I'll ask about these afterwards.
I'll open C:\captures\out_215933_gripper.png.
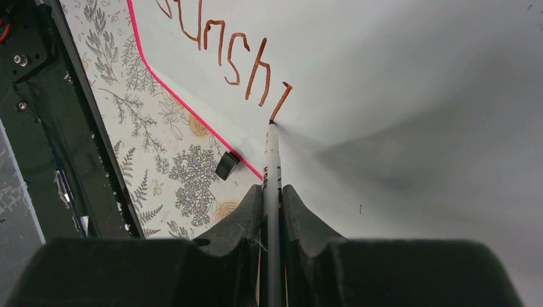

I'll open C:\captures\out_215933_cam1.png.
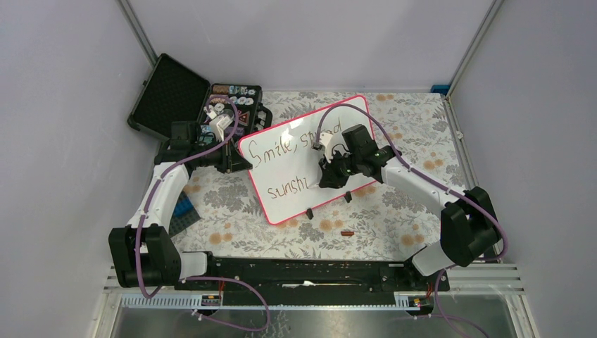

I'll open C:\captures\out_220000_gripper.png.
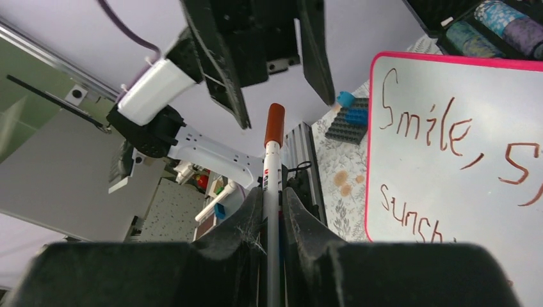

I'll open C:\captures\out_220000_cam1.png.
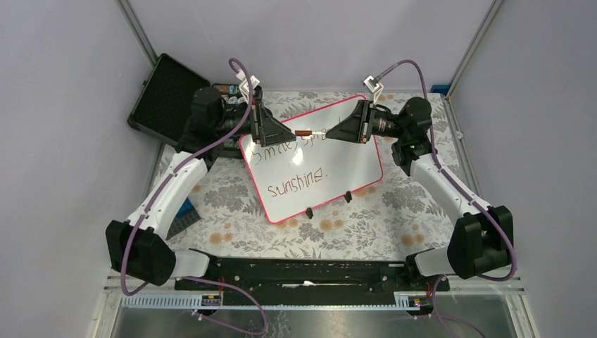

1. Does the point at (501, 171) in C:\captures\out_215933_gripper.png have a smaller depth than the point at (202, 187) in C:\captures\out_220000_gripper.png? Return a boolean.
True
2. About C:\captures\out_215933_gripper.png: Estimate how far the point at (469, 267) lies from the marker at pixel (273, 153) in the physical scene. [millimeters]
Roughly 131 mm.
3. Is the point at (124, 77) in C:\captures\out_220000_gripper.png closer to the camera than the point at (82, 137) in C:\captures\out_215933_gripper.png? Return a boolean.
False
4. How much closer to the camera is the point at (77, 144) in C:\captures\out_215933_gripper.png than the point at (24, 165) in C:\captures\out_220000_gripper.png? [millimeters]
1754 mm.
